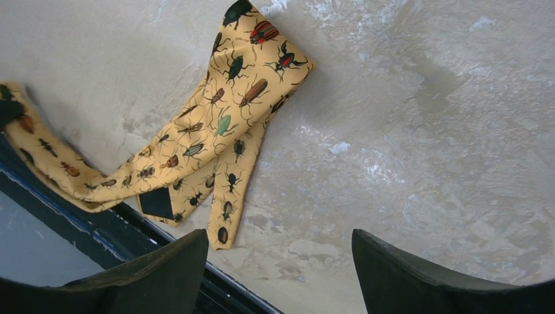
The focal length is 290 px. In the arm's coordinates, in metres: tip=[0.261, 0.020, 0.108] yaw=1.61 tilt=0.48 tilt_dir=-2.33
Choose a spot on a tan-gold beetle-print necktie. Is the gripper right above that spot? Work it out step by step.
Tan-gold beetle-print necktie: pixel (197, 158)
Going straight down, the gripper lands at: (320, 158)
Gap right in the picture ≈ -0.096 m
Gap up in the picture ≈ 0.001 m
Picture right, in the arm's axes = (cos(yaw), sin(yaw)) = (cos(1.61), sin(1.61)) = (-0.039, 0.999)
Picture up, in the arm's axes = (-sin(yaw), cos(yaw)) = (-0.999, -0.039)
Move = gap right × picture right + gap up × picture up = -0.096 × (-0.039, 0.999) + 0.001 × (-0.999, -0.039) = (0.003, -0.096) m
New position = tip + move = (0.261, 0.020) + (0.003, -0.096) = (0.264, -0.076) m
Distance to move = √(0.003² + (-0.096)²) = 0.096 m
Lined up (within 0.02 m)? 0.096 ≥ 0.02, so no
